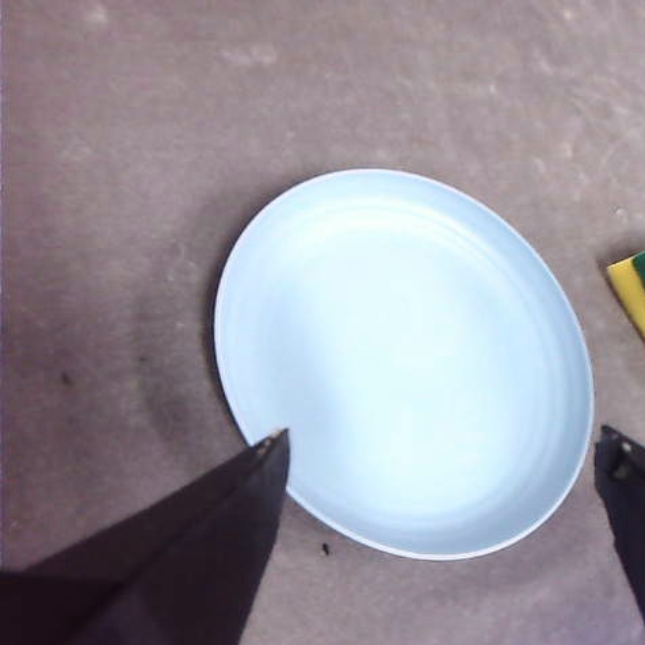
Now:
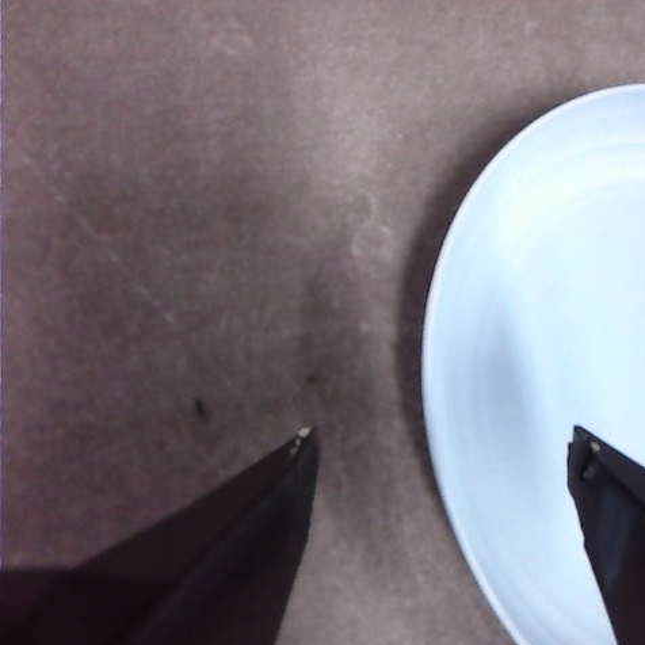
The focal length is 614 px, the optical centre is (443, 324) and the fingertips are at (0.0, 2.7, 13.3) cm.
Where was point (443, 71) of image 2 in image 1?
[229, 164]
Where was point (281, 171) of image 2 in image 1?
[115, 231]
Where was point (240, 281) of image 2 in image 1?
[89, 299]
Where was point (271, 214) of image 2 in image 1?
[110, 257]
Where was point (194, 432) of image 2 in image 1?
[62, 393]
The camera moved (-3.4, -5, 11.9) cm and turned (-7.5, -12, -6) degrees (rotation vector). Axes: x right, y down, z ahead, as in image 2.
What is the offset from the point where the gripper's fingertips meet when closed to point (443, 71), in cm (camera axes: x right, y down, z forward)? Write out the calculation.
In image 1: (229, 164)
Lens distortion: small
Corrected for the turn = (229, 164) rotated by (7.5, 12, 6) degrees = (381, 69)
Parallax in x = 381 - 443 = -62 px
Pixels from centre = 381 - 443 = -62 px
Depth = (focal length * move right - pixels from centre * move ahead) / parallax = (614 * (-3.4) - (-62) * 11.9) / (-62) = (-2087.6 - (-737.8)) / (-62) = -1349.8 / (-62) = 21.8 cm
Right of the camera = (x - centre x) * depth / focal length = (443 - 443) * 21.8 / 614 = 0.0 cm
Down from the camera = (y - centre y) * depth / focal length = (71 - 324) * 21.8 / 614 = -9.0 cm
From the fingertips = (right, down, depth) - fingertips = (0.0, -9.0, 21.8) - (0.0, 2.7, 13.3) = (0.0, -11.7, 8.5) cm
Between the fingers? no
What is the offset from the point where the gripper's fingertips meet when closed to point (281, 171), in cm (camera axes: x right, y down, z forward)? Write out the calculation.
In image 1: (115, 231)
Lens distortion: small
Corrected for the turn = (115, 231) rotated by (7.5, 12, 6) degrees = (273, 132)
Parallax in y = 132 - 171 = -39 px
Pixels from centre = 132 - 324 = -192 px
Depth = (focal length * move down - pixels from centre * move ahead) / parallax = (614 * (-5) - (-192) * 11.9) / (-39) = (-3070 - (-2284.8)) / (-39) = -785.2 / (-39) = 20.1 cm
Right of the camera = (x - centre x) * depth / focal length = (281 - 443) * 20.1 / 614 = -5.3 cm
Down from the camera = (y - centre y) * depth / focal length = (171 - 324) * 20.1 / 614 = -5.0 cm
From the fingertips = (right, down, depth) - fingertips = (-5.3, -5.0, 20.1) - (0.0, 2.7, 13.3) = (-5.3, -7.7, 6.8) cm
Between the fingers? no
